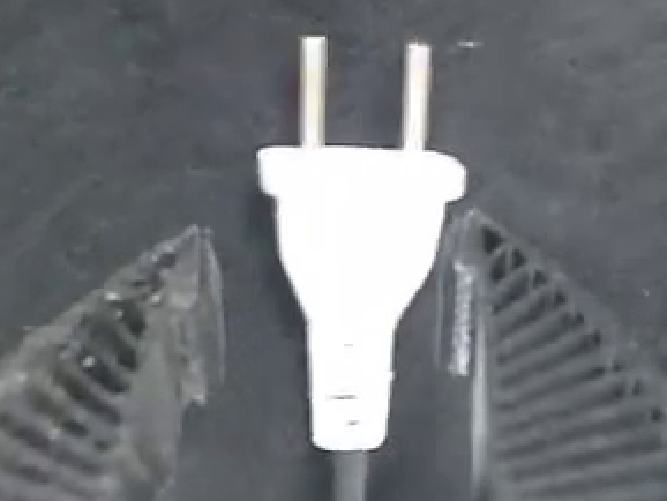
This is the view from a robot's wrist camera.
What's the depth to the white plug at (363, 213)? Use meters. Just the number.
0.125
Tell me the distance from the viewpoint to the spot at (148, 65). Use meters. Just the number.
0.129
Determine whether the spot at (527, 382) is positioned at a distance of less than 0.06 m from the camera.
No
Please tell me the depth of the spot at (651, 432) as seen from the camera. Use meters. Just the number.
0.095
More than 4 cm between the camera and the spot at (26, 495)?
Yes
